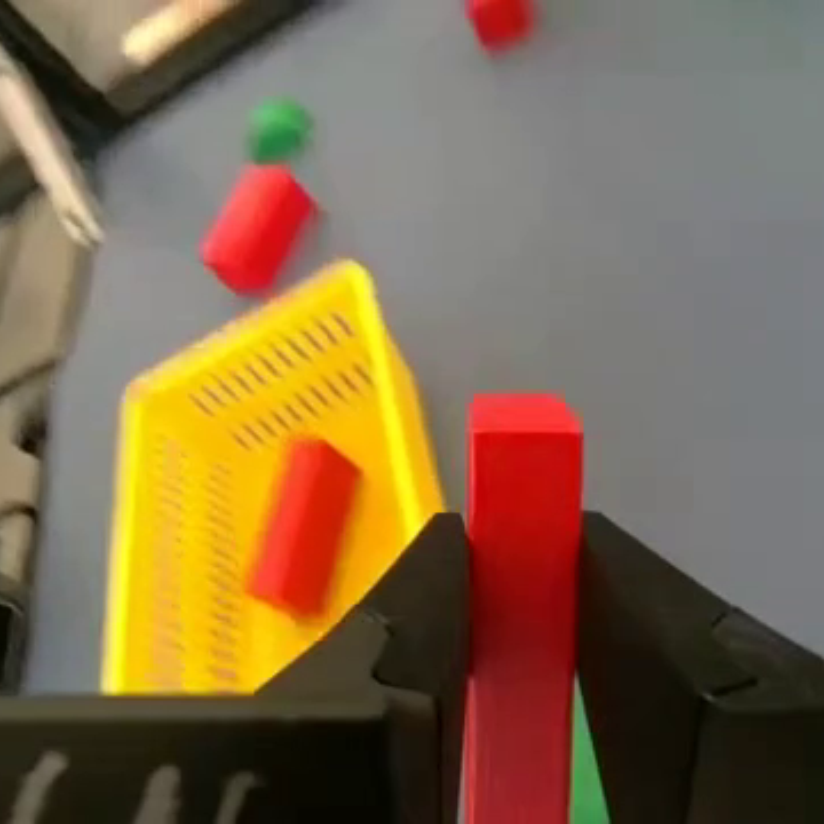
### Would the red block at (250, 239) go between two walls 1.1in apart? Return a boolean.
False

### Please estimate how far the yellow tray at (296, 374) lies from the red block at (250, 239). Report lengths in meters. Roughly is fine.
0.11

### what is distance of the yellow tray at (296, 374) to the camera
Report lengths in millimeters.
292

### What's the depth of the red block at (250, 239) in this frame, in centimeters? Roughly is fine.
37

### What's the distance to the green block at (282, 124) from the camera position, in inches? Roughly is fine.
17

